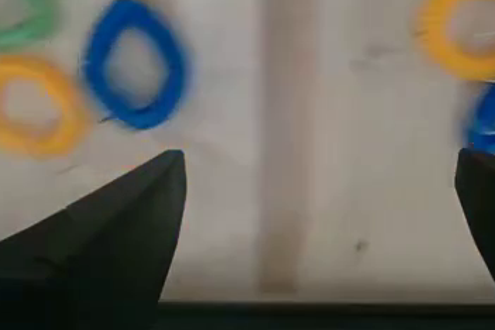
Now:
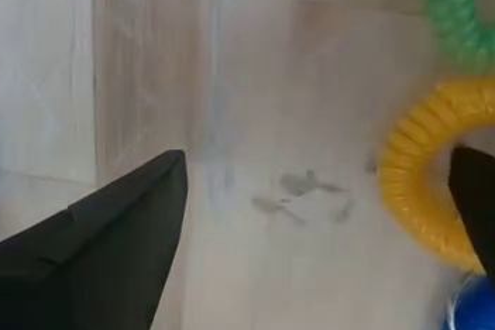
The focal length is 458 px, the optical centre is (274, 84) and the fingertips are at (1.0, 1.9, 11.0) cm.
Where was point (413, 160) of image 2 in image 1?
[435, 27]
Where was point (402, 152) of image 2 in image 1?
[428, 24]
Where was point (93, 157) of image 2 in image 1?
[255, 52]
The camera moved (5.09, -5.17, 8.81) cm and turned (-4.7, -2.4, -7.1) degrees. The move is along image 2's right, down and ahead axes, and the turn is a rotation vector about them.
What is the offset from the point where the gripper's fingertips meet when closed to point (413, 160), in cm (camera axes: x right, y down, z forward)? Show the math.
Same point in image 1: (435, 27)
Lens distortion: small
With the camera's turn undone = (435, 27) rotated by (4.7, 2.4, 7.1) degrees = (467, 9)
Shift in y = 9 - 160 = -151 px
Pixels from centre = 9 - 84 = -75 px
Depth = (focal length · move down - pixels from centre · move ahead) / shift = (458 · (-5.17) - (-75) · 8.81) / (-151) = (-2367.86 - (-660.75)) / (-151) = -1707.11 / (-151) = 11.3 cm
Right of the camera = (x - centre x) · depth / focal length = (413 - 274) · 11.3 / 458 = 3.4 cm
Down from the camera = (y - centre y) · depth / focal length = (160 - 84) · 11.3 / 458 = 1.9 cm
From the fingertips = (right, down, depth) - fingertips = (3.4, 1.9, 11.3) - (1.0, 1.9, 11.0) = (2.4, 0.0, 0.3) cm
Would closing now pinch that exact spot? maybe
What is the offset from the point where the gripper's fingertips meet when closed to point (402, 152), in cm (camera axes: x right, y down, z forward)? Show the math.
Same point in image 1: (428, 24)
Lens distortion: small
With the camera's turn undone = (428, 24) rotated by (4.7, 2.4, 7.1) degrees = (461, 6)
Shift in y = 6 - 152 = -146 px
Pixels from centre = 6 - 84 = -78 px
Depth = (focal length · move down - pixels from centre · move ahead) / shift = (458 · (-5.17) - (-78) · 8.81) / (-146) = (-2367.86 - (-687.18)) / (-146) = -1680.68 / (-146) = 11.5 cm
Right of the camera = (x - centre x) · depth / focal length = (402 - 274) · 11.5 / 458 = 3.2 cm
Down from the camera = (y - centre y) · depth / focal length = (152 - 84) · 11.5 / 458 = 1.7 cm
From the fingertips = (right, down, depth) - fingertips = (3.2, 1.7, 11.5) - (1.0, 1.9, 11.0) = (2.2, -0.2, 0.5) cm
Would closing now pinch that exact spot? maybe
